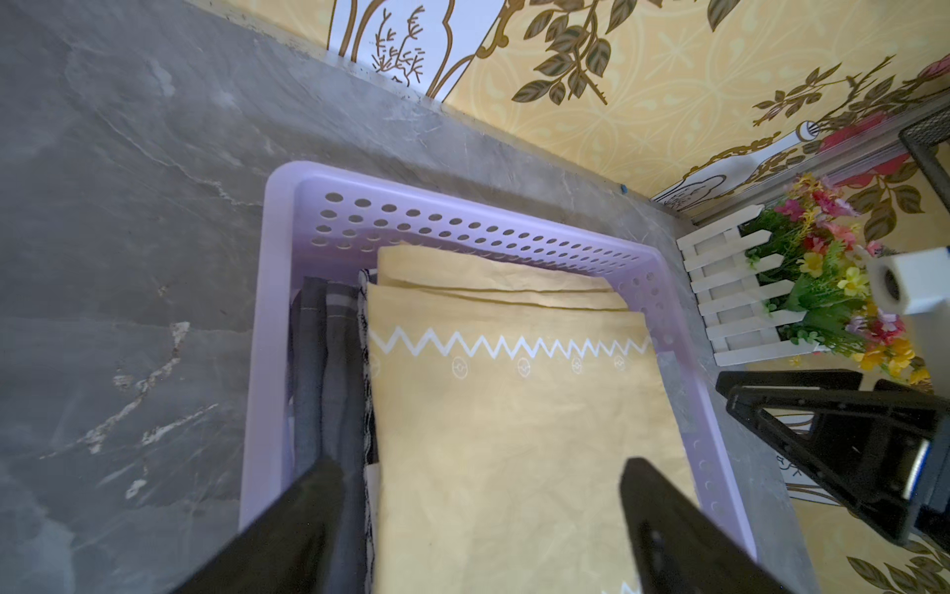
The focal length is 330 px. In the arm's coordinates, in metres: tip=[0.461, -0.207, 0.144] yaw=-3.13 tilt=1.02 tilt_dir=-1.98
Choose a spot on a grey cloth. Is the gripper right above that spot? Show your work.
Grey cloth: pixel (328, 359)
Spot straight below the gripper: (390, 466)
Gap right in the picture ≈ -0.026 m
Gap up in the picture ≈ 0.049 m
Picture right, in the arm's axes = (cos(yaw), sin(yaw)) = (cos(-3.13), sin(-3.13)) = (-1.000, -0.012)
Picture up, in the arm's axes = (-sin(yaw), cos(yaw)) = (0.012, -1.000)
Move = gap right * picture right + gap up * picture up = -0.026 * (-1.000, -0.012) + 0.049 * (0.012, -1.000) = (0.027, -0.049) m
Goal = tip + move = (0.461, -0.207) + (0.027, -0.049) = (0.488, -0.256) m
Length of the move = sqrt(0.027^2 + (-0.049)^2) = 0.056 m
Lined up (within 0.02 m)? 0.056 >= 0.02, so no
